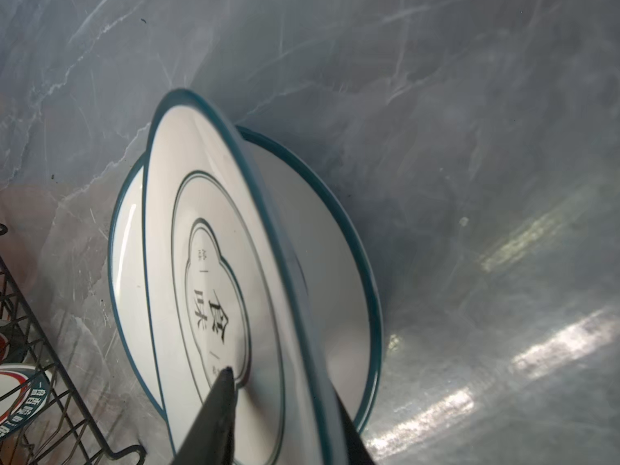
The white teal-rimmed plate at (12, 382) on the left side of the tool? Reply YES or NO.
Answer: YES
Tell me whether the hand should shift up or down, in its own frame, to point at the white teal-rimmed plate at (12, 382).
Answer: down
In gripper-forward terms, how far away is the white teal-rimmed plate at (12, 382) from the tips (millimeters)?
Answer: 118
